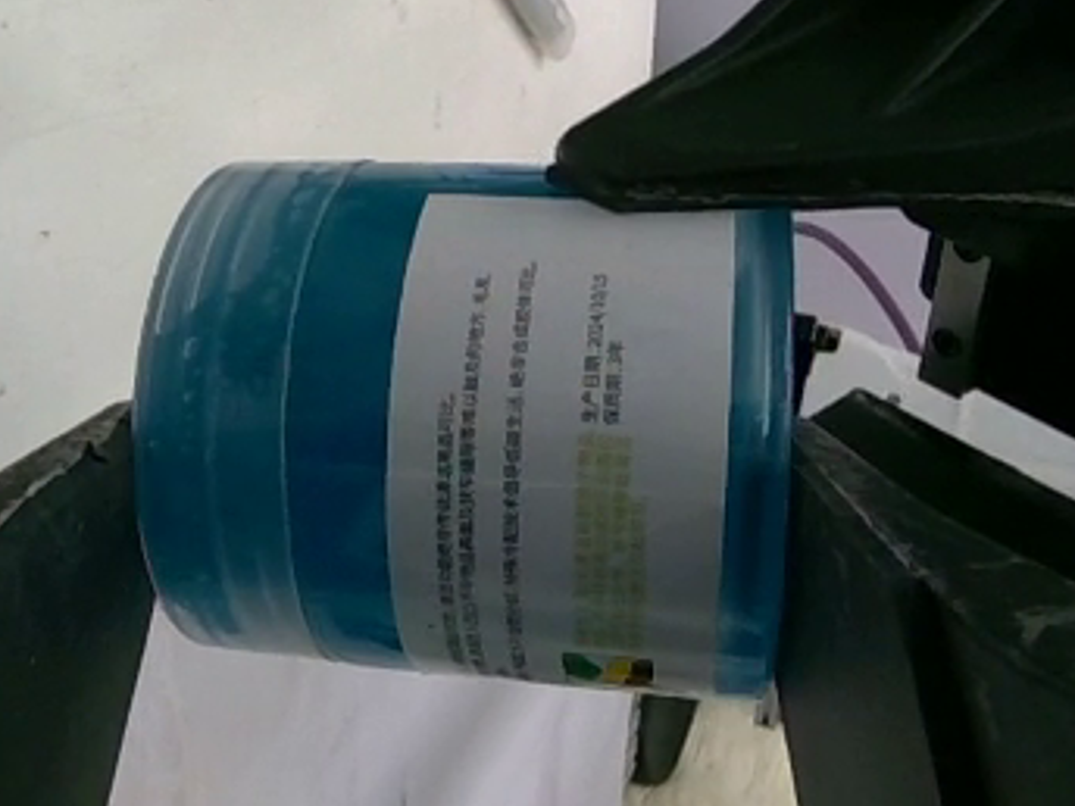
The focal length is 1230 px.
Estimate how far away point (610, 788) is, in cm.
102.9
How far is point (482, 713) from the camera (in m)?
0.68
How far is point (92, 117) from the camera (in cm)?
29.7
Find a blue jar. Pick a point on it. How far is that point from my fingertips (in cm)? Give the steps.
Where the fingertips would meet: at (460, 437), depth: about 14.9 cm
Blue jar: at (460, 413), depth: about 12.4 cm
Ahead = object depth - fingertip depth = 12.4 - 14.9 = -2.5 cm
Right of the fingertips: about 0.1 cm
Down from the fingertips: about -0.5 cm
Straight-line distance = sqrt(ahead^2 + right^2 + down^2) = sqrt((-2.5)^2 + 0.1^2 + (-0.5)^2) = 2.6 cm
